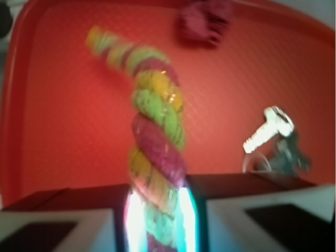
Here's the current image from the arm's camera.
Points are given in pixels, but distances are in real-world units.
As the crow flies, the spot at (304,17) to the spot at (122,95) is 20.5 centimetres.
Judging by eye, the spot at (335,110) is 17.2 centimetres from the camera.
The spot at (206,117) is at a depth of 16.9 centimetres.
